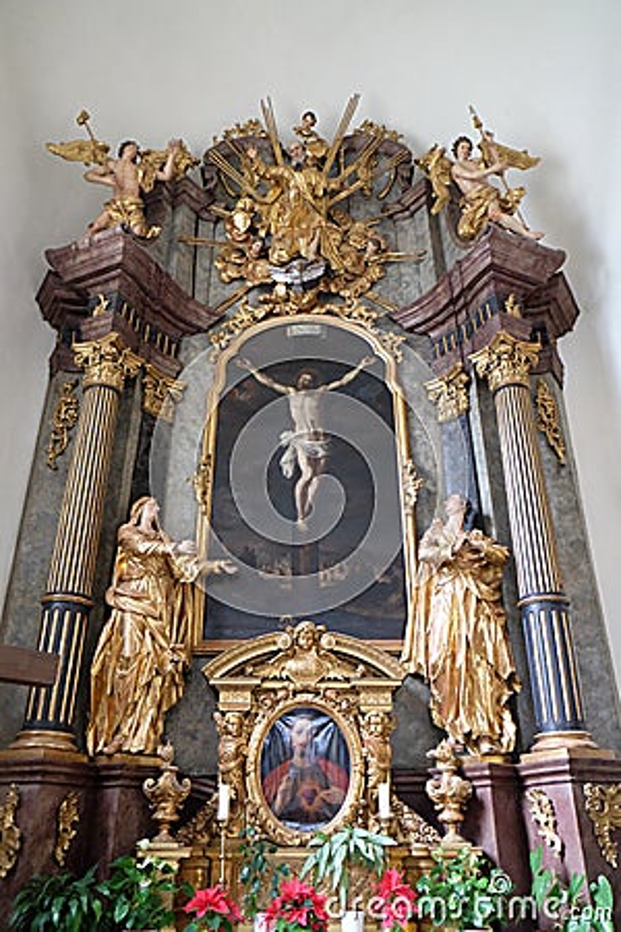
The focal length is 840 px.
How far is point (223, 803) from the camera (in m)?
5.78
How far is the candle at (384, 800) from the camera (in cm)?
606.2
